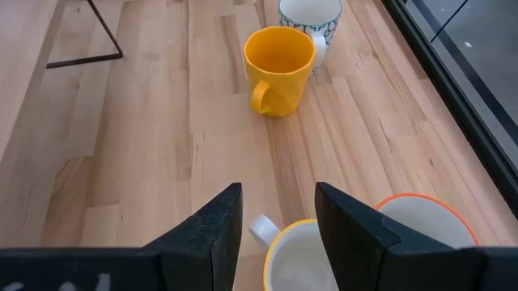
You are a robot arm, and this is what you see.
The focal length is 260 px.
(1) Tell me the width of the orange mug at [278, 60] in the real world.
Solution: about 82 millimeters
